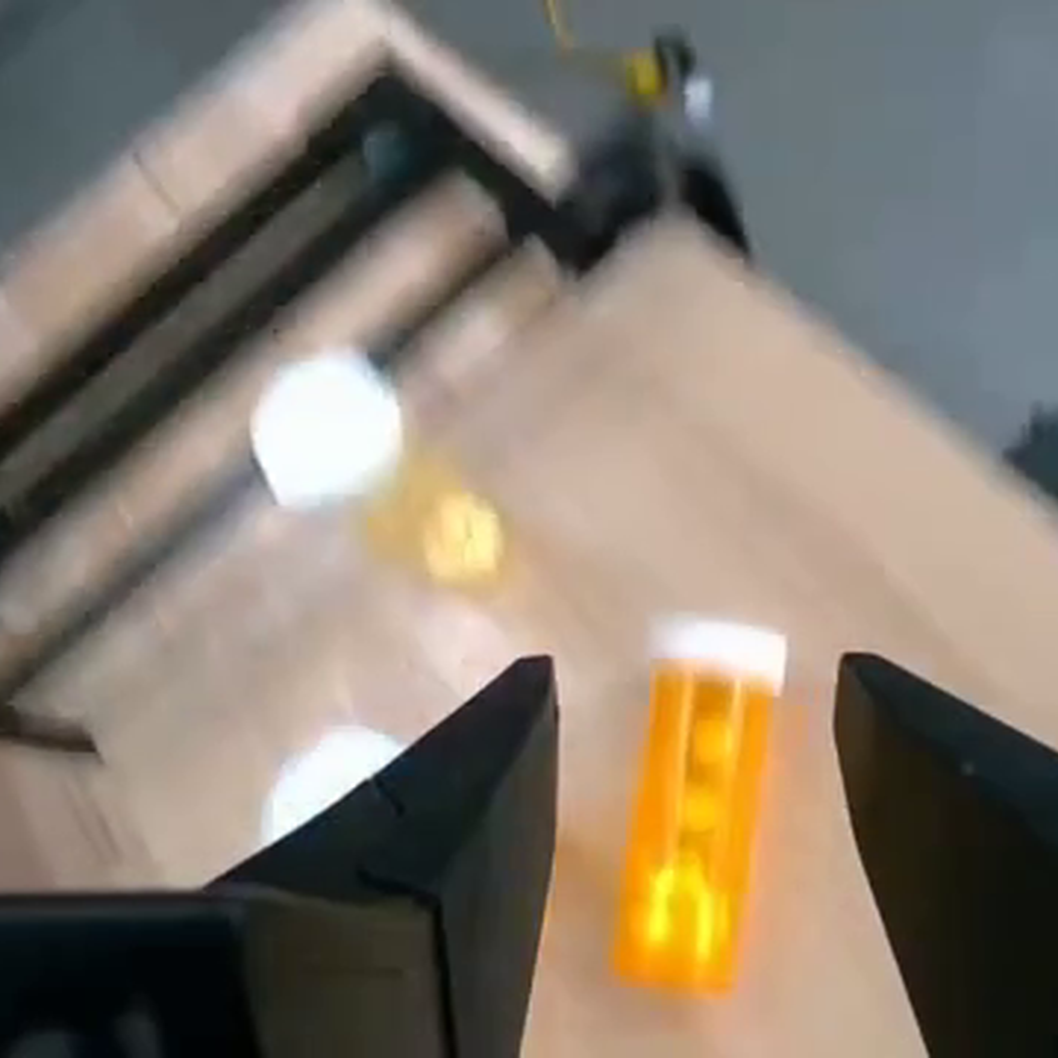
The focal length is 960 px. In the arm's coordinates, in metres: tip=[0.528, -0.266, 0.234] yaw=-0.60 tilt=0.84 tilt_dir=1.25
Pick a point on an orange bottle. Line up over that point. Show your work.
Orange bottle: at (695, 815)
Spot straight below the gripper: (810, 805)
Gap right in the picture: about -0.020 m
Gap up in the picture: about -0.003 m
Picture right, in the arm's axes = (cos(yaw), sin(yaw)) = (cos(-0.60), sin(-0.60)) = (0.825, -0.565)
Picture up, in the arm's axes = (-sin(yaw), cos(yaw)) = (0.565, 0.825)
Move = gap right * picture right + gap up * picture up = -0.020 * (0.825, -0.565) + (-0.003) * (0.565, 0.825) = (-0.018, 0.009) m
Target = tip + move = (0.528, -0.266) + (-0.018, 0.009) = (0.510, -0.257) m
Length of the move = sqrt((-0.018)^2 + 0.009^2) = 0.02012 m
Lined up before moving (within 0.02 m)? 0.02012 >= 0.02, so no
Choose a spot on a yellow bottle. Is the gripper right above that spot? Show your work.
Yellow bottle: at (357, 456)
Spot straight below the gripper: (810, 805)
Gap right in the picture: about -0.065 m
Gap up in the picture: about 0.051 m
Picture right, in the arm's axes = (cos(yaw), sin(yaw)) = (cos(-0.60), sin(-0.60)) = (0.825, -0.565)
Picture up, in the arm's axes = (-sin(yaw), cos(yaw)) = (0.565, 0.825)
Move = gap right * picture right + gap up * picture up = -0.065 * (0.825, -0.565) + 0.051 * (0.565, 0.825) = (-0.025, 0.079) m
Target = tip + move = (0.528, -0.266) + (-0.025, 0.079) = (0.503, -0.187) m
Length of the move = sqrt((-0.025)^2 + 0.079^2) = 0.083 m
Lined up (within 0.02 m)? 0.083 >= 0.02, so no
